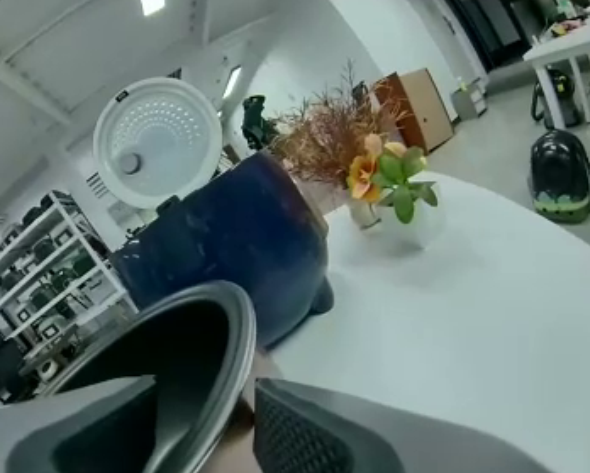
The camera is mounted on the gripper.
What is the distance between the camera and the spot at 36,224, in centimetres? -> About 179 cm.
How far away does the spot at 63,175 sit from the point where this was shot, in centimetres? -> About 224 cm.
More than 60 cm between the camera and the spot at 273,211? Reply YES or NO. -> NO.
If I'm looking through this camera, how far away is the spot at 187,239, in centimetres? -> About 23 cm.
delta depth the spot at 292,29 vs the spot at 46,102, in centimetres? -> About 164 cm.
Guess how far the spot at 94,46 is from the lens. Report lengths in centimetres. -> About 167 cm.
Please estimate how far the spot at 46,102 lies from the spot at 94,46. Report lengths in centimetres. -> About 74 cm.
